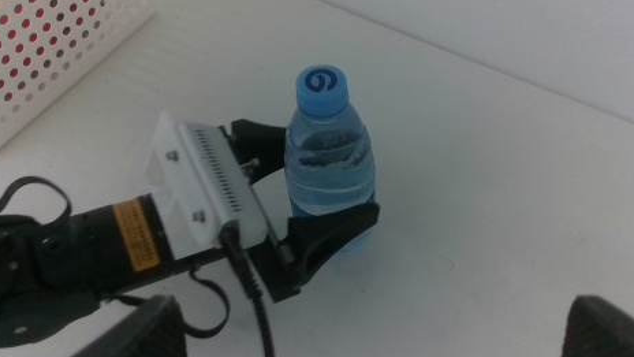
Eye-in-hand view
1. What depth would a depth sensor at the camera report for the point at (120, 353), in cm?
About 9.2cm
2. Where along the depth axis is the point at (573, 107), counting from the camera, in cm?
About 57.5cm
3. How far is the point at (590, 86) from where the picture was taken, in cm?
About 56.8cm
